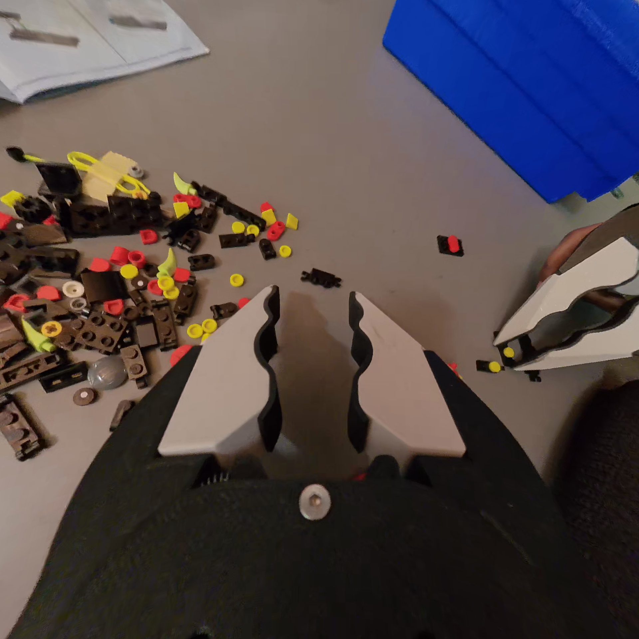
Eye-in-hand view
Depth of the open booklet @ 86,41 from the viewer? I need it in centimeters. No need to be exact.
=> It's 18 cm away.
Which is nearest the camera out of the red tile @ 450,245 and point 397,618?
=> Point 397,618.
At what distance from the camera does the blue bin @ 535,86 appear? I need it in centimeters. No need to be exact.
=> Maybe 25 cm.
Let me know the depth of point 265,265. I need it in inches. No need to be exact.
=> 7 in from the camera.
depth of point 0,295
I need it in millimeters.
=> 122 mm.
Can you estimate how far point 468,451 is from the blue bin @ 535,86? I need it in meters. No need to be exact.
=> That's roughly 0.35 m.
